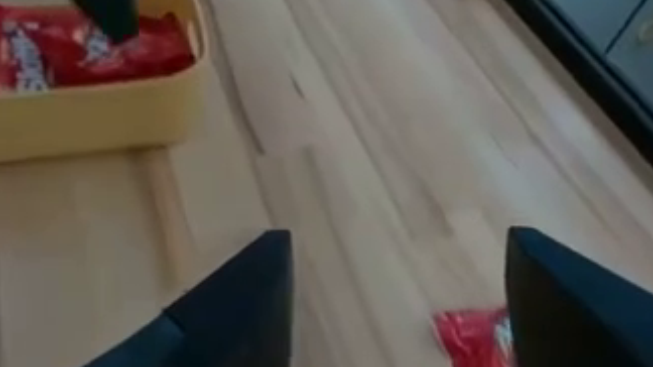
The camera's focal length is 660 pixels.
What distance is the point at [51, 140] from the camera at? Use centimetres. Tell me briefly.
33.9 centimetres from the camera.
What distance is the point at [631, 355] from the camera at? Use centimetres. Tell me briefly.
6.7 centimetres from the camera.
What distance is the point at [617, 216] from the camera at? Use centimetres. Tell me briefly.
38.9 centimetres from the camera.
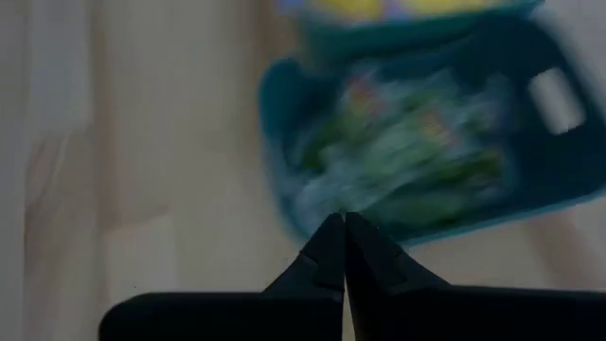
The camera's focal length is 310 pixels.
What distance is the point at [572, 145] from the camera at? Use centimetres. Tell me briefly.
15.7 centimetres from the camera.
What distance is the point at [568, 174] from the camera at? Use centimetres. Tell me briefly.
15.8 centimetres from the camera.
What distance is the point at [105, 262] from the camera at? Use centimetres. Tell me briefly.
18.9 centimetres from the camera.
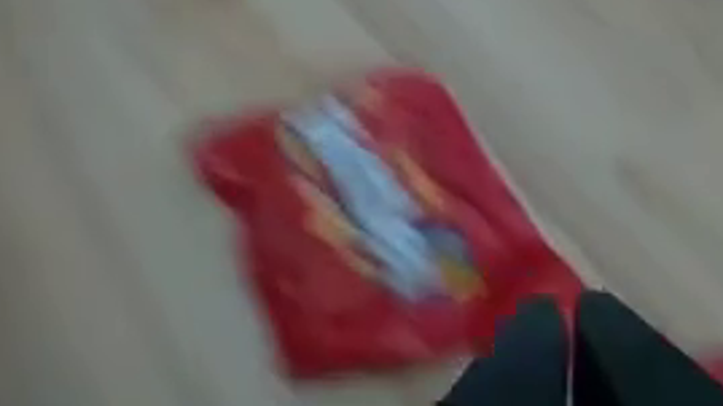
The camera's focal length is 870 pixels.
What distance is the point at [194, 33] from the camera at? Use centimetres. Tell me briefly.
25.7 centimetres from the camera.
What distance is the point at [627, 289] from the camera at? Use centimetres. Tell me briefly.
19.9 centimetres from the camera.
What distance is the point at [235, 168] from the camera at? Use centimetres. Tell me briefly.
22.1 centimetres from the camera.
